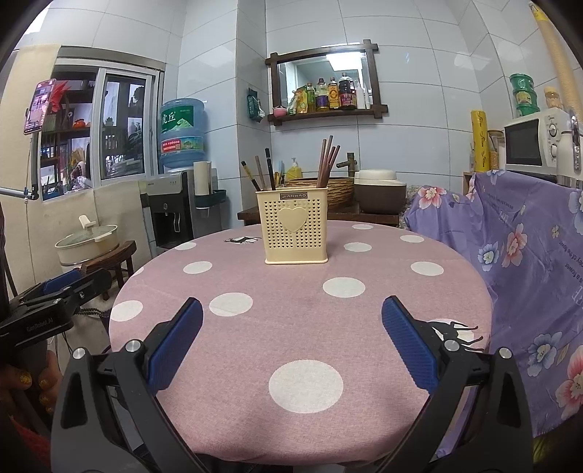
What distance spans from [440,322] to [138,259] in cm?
134.6

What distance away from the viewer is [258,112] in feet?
3.821

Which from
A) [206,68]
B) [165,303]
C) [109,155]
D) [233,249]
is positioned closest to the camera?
[165,303]

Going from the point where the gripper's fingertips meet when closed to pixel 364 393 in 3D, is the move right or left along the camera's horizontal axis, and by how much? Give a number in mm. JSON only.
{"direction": "right", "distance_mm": 66}

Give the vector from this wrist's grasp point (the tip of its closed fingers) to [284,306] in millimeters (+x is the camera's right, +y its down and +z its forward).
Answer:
(-12, 70, 192)

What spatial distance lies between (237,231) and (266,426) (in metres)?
0.669

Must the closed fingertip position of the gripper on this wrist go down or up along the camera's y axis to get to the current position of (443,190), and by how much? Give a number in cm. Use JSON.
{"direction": "up", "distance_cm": 22.9}

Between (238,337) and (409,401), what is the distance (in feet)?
0.690

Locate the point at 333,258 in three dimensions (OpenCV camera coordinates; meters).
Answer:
(0.091, 0.052, 0.482)

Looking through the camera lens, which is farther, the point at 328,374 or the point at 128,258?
the point at 128,258

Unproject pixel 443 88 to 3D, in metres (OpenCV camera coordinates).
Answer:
(0.955, -0.930, 0.939)

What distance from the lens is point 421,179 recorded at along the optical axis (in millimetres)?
1189

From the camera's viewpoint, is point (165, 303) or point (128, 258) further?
point (128, 258)

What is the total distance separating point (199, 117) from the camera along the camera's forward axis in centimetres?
102.8

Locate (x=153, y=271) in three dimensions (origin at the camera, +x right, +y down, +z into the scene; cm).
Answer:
(-32.6, 8.7, 45.2)

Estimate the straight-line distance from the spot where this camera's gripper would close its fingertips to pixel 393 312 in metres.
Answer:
0.058

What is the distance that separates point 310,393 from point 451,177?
1445mm

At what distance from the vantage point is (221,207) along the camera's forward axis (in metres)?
1.263

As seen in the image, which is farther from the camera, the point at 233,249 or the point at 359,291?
the point at 233,249

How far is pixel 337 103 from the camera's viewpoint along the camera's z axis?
3.807 feet

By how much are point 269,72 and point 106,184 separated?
4.239ft

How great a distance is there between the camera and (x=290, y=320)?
0.946 feet

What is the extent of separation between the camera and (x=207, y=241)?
26.56 inches

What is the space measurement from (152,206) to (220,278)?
37.73 inches

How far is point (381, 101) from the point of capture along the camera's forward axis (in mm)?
1130

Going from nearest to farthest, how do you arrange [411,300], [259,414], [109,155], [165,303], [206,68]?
1. [259,414]
2. [411,300]
3. [165,303]
4. [109,155]
5. [206,68]

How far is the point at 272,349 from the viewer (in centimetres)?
23.4
